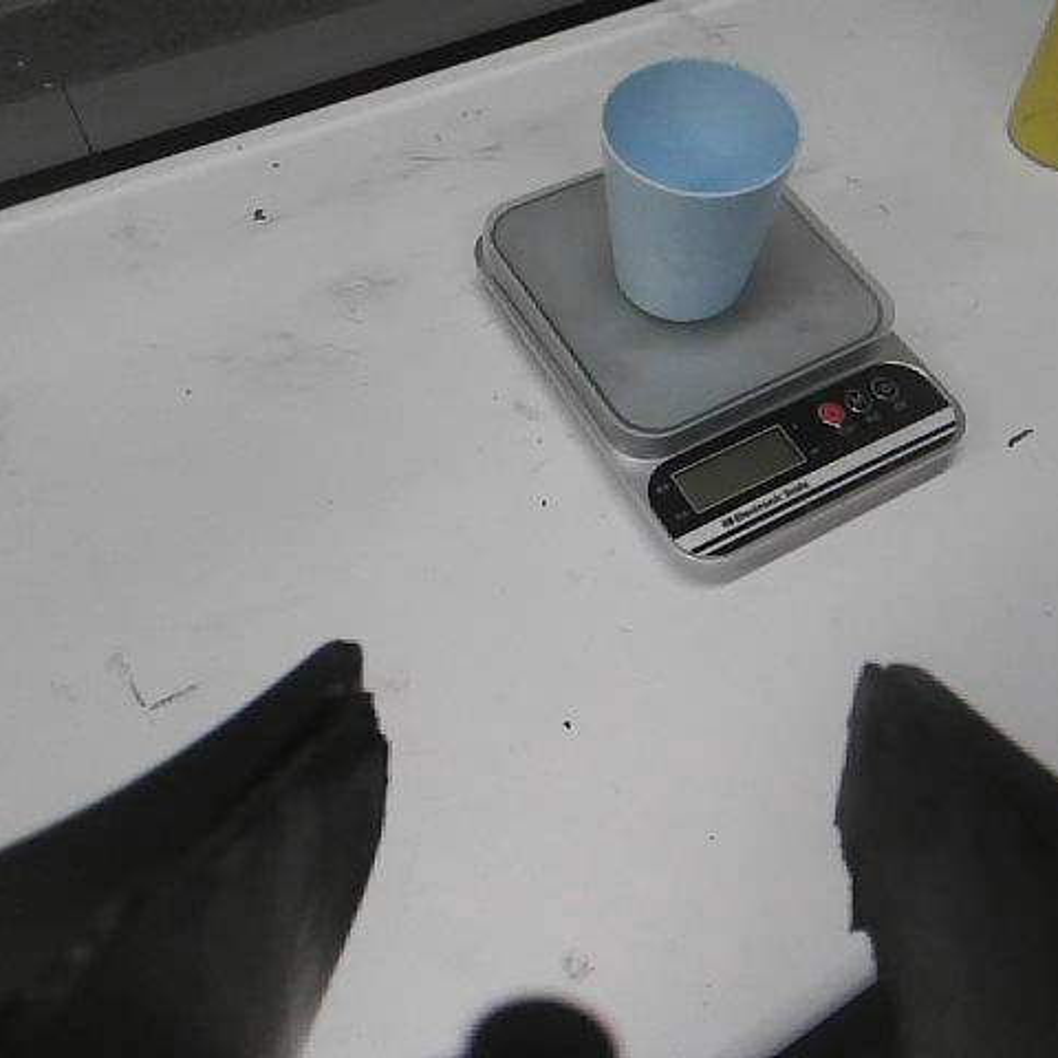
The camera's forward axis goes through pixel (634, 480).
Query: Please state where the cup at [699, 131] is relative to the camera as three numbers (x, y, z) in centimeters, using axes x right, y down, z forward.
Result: (2.6, -13.9, 43.2)
